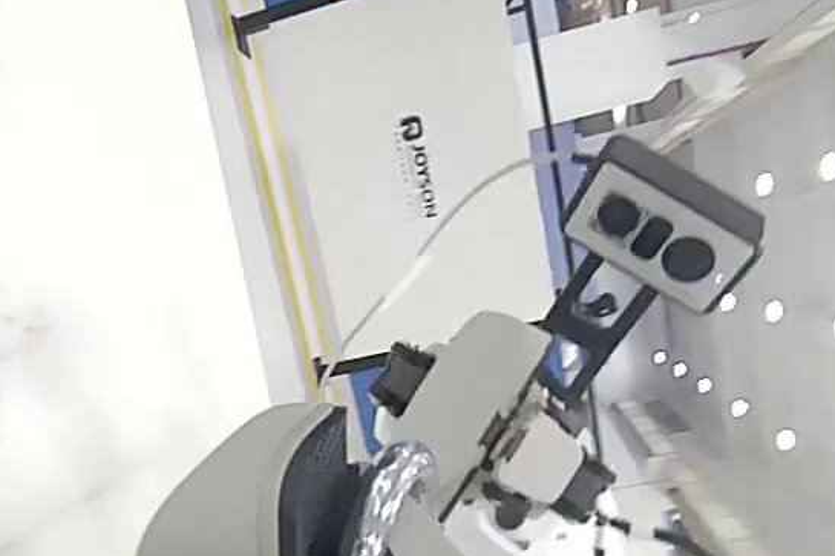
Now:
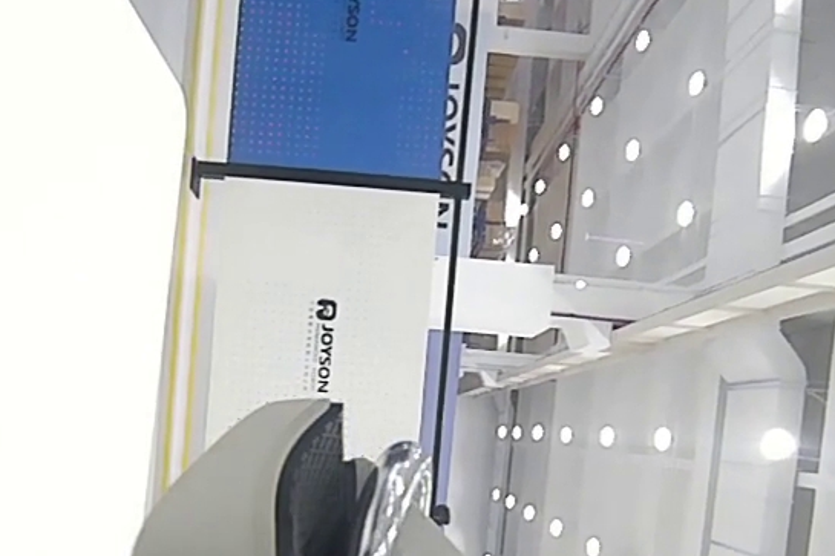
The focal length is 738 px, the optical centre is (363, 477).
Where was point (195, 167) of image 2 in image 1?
[236, 25]
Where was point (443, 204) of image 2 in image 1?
out of view
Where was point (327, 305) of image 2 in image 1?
[411, 123]
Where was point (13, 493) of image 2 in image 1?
[91, 274]
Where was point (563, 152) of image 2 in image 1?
out of view
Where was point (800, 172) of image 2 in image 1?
out of view
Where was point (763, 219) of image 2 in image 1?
out of view
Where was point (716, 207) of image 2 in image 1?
out of view
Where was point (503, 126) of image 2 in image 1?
out of view
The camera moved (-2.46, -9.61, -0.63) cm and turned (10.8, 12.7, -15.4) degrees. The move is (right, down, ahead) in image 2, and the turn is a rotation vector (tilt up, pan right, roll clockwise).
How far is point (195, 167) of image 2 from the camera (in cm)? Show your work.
In image 1: (236, 25)
Lens distortion: too large to triangulate
Estimated depth ≈ 311.6 cm
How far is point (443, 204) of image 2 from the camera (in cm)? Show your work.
In image 1: out of view, so can't triangulate
Estimated depth ≈ 320.7 cm
